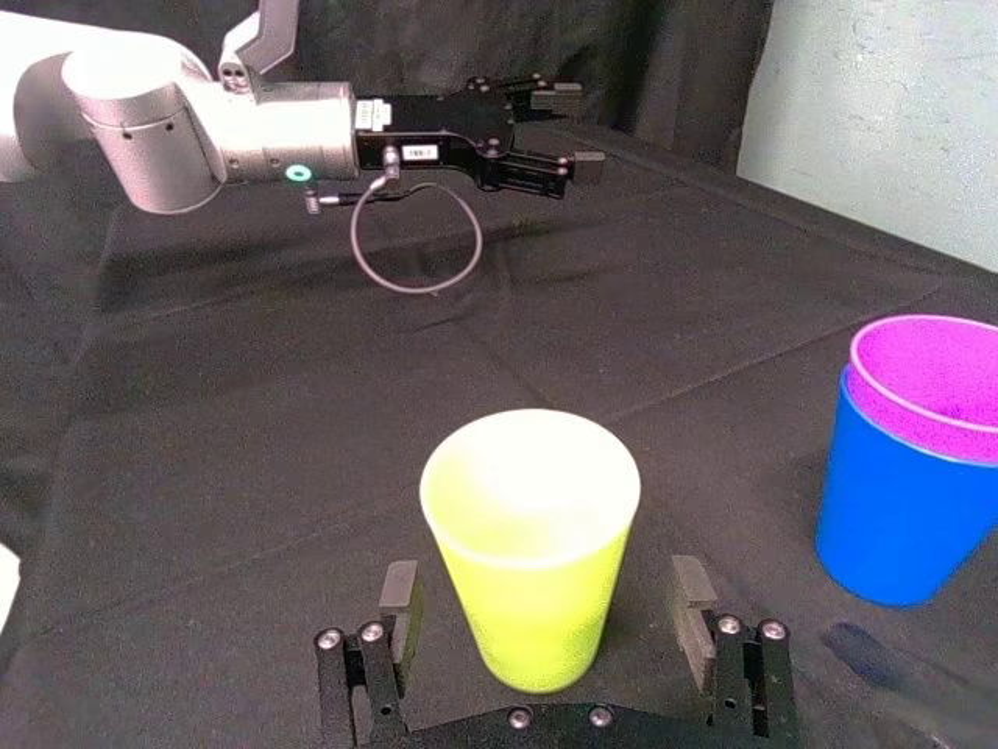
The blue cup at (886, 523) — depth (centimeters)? about 20.4 centimeters
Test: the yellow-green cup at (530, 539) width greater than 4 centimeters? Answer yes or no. yes
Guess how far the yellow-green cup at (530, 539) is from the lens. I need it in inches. about 8.3 inches
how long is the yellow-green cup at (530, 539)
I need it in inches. about 3.4 inches
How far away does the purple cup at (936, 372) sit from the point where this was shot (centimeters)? about 22.3 centimeters
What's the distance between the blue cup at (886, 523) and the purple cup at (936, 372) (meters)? about 0.063 meters
